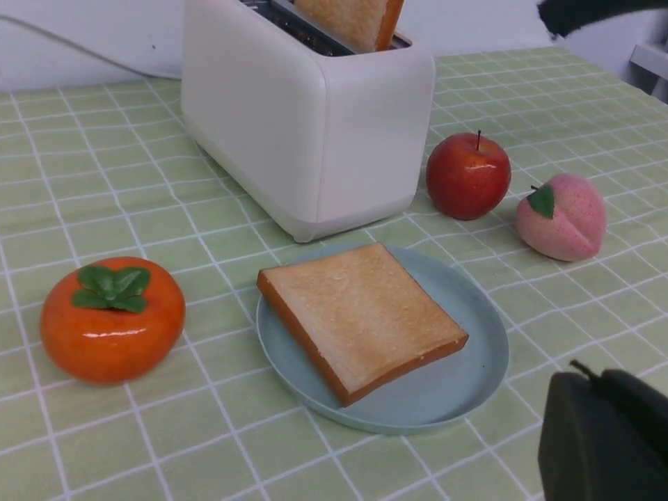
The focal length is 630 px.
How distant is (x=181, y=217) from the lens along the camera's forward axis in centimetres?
54.7

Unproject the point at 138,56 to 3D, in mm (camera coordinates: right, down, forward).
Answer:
(-229, -228, 748)

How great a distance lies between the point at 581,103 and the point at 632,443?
95.1 cm

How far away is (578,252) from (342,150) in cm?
23.7

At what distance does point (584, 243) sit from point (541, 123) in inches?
14.09

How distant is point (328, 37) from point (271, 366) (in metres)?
0.27

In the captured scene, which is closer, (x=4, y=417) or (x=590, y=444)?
(x=590, y=444)

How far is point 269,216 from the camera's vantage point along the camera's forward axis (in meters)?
0.57

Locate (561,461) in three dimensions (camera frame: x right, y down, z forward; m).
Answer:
(0.037, 0.035, 0.102)

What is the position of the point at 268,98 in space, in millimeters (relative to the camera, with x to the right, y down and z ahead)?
(-50, -117, 487)

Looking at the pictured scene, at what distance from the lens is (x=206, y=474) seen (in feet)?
1.18

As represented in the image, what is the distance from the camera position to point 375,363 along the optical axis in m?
0.42

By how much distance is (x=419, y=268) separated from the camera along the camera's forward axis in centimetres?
52.5

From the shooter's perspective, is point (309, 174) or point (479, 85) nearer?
point (309, 174)

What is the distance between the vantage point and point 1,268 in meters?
0.46

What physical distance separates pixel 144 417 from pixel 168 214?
0.703 feet

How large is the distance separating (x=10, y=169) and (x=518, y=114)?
635 millimetres

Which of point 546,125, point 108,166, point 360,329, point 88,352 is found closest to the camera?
point 88,352

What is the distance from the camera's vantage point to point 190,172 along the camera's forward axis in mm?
609

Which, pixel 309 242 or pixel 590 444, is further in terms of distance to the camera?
pixel 309 242

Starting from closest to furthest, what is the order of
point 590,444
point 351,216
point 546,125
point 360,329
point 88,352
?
point 590,444 → point 88,352 → point 360,329 → point 351,216 → point 546,125

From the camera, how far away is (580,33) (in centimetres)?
115.1

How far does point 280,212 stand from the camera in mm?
520
